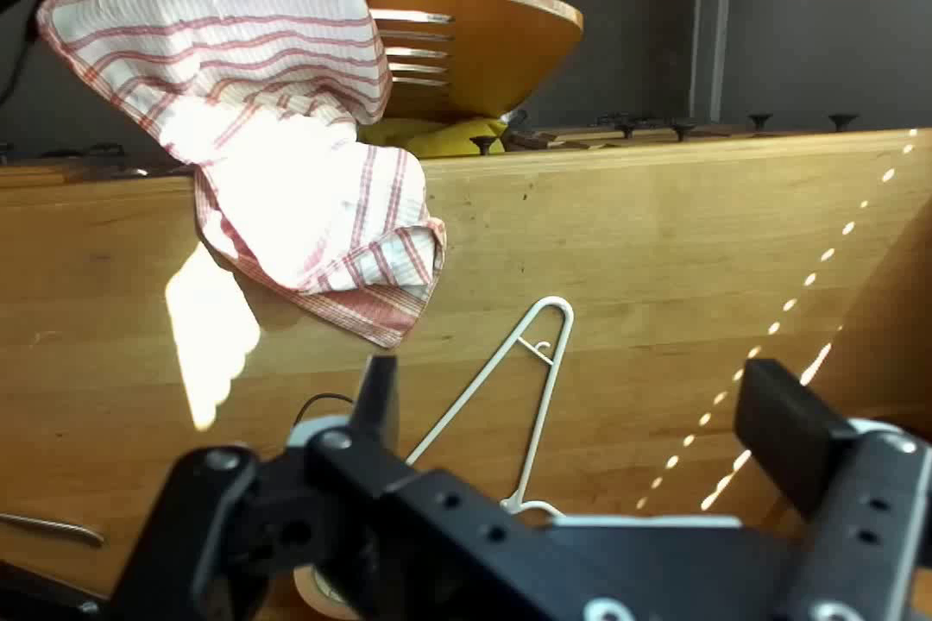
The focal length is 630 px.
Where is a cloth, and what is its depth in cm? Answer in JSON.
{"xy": [252, 78], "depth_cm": 55.7}
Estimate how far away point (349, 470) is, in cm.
10.6
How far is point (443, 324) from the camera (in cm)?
61.0
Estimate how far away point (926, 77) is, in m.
0.925
